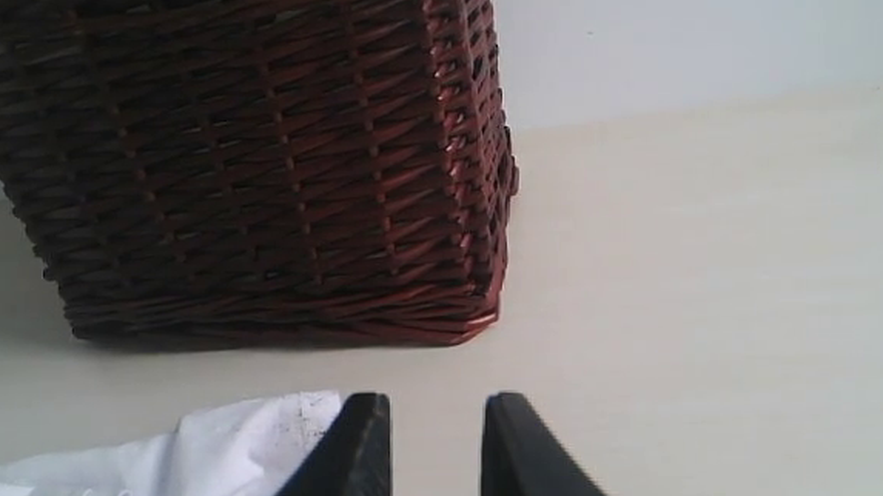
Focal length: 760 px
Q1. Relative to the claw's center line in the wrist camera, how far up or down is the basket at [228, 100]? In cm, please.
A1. up: 0.8 cm

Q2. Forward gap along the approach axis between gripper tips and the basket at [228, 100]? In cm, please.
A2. approximately 26.3 cm

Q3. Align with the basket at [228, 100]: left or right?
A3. left

